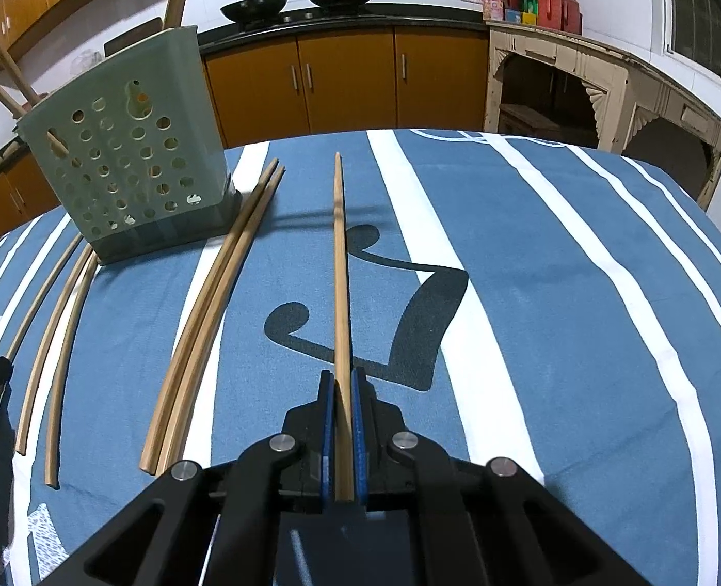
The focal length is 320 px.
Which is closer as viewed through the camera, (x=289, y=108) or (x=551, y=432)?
(x=551, y=432)

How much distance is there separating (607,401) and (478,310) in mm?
85

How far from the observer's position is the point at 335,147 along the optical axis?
0.289 metres

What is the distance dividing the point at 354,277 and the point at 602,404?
0.147m

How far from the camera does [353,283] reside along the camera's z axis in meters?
0.169

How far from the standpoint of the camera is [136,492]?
92 mm

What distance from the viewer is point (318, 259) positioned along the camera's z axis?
18.2 cm

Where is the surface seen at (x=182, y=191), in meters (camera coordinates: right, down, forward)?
(-0.114, -0.067, 0.176)

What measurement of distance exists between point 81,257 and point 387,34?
4.211 ft

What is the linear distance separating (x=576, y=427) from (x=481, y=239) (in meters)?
0.125

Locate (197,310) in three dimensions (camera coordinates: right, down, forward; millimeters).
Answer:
(-87, 9, 155)

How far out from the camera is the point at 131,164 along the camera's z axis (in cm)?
14.9

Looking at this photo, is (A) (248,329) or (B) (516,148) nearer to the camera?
(A) (248,329)

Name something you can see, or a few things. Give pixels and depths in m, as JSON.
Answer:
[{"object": "holder", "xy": [132, 156], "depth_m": 0.145}]

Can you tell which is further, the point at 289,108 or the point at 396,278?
the point at 289,108

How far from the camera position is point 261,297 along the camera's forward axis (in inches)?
6.51

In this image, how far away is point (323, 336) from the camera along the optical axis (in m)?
0.147

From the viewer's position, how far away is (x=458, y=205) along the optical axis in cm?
21.7
